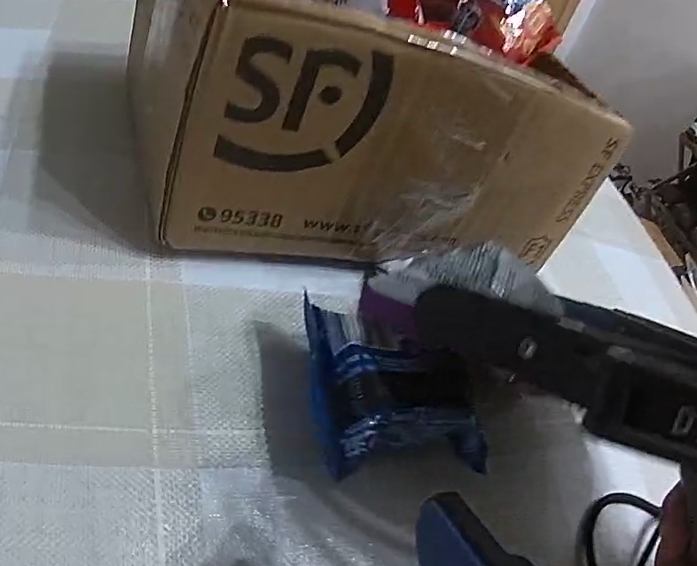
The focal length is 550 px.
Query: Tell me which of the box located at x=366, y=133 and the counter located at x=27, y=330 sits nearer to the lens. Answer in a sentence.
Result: The nearer one is the counter.
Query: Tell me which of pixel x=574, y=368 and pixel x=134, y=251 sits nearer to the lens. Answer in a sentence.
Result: The nearer one is pixel x=574, y=368.
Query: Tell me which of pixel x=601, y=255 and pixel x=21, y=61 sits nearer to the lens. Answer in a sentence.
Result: The nearer one is pixel x=21, y=61.
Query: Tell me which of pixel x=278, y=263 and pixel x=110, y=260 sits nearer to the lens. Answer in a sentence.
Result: The nearer one is pixel x=110, y=260.
